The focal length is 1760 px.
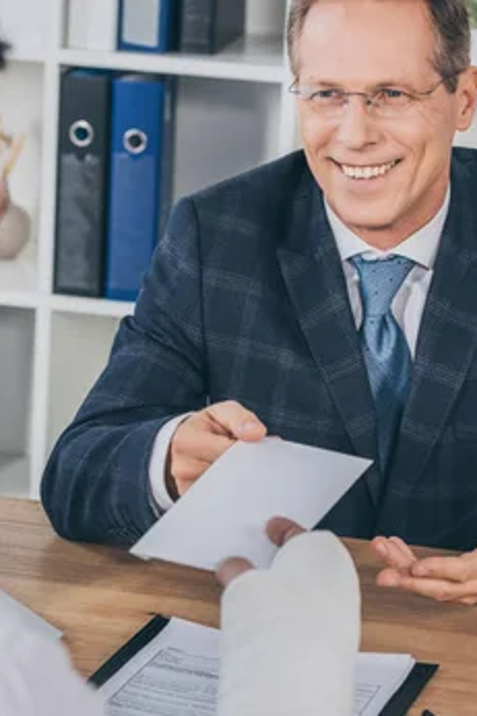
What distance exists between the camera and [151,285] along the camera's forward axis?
6.77ft

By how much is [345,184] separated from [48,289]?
3.71 feet

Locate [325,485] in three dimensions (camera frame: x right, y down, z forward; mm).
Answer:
(77, 114, 1570)

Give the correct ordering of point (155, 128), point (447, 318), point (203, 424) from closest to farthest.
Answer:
1. point (203, 424)
2. point (447, 318)
3. point (155, 128)

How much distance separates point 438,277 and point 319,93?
254mm

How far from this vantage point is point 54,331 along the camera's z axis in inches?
123

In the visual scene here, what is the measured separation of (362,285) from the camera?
80.8 inches

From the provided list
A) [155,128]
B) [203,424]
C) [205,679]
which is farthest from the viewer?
[155,128]

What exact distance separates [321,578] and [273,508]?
0.33 meters

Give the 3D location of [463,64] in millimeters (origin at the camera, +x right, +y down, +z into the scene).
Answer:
(265, -346, 2082)

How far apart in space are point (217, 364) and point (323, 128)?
0.30 meters

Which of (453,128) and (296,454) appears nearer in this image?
(296,454)

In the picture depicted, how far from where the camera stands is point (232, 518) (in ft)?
4.95

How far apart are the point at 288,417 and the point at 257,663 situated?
0.96m

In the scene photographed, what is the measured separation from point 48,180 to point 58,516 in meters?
1.37

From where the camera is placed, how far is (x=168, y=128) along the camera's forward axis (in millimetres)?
3046

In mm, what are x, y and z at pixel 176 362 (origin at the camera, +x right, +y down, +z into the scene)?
(-71, 5, 2026)

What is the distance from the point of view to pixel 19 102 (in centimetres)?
333

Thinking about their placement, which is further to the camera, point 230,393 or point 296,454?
point 230,393

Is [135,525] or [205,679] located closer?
[205,679]

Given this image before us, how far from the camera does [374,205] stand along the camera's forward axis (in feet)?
6.64

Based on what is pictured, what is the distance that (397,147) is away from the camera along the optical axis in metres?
2.02

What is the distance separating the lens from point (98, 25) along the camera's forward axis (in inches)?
117
